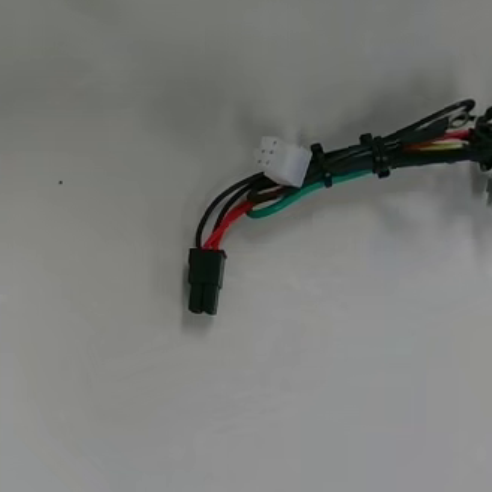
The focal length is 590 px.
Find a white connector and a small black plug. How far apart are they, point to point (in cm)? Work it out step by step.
White connector: pixel (281, 162), depth ≈ 22.1 cm
Small black plug: pixel (204, 271), depth ≈ 23.8 cm
Difference in the image plane ≈ 5.0 cm
Depth difference = 23.8 − 22.1 = 1.7 cm
Total distance = √(difference in the image plane² + depth difference²) = √(5.0² + 1.7²) = 5.3 cm
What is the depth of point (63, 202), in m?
0.256
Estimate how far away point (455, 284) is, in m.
0.243
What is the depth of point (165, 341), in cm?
24.6
